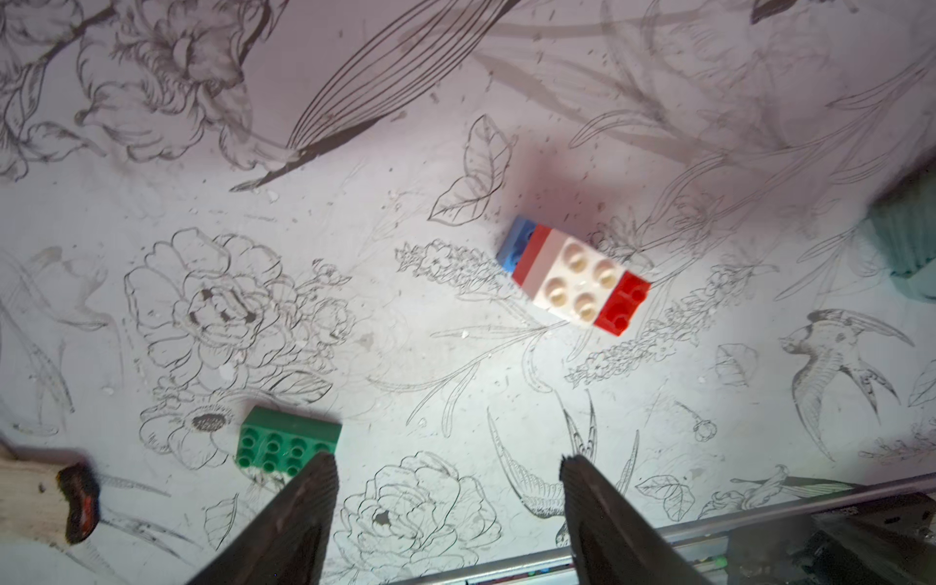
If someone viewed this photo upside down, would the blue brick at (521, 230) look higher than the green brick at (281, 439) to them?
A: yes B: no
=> B
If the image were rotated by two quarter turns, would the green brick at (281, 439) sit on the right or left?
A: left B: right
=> B
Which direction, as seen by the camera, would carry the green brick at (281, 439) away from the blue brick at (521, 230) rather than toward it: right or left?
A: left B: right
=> A
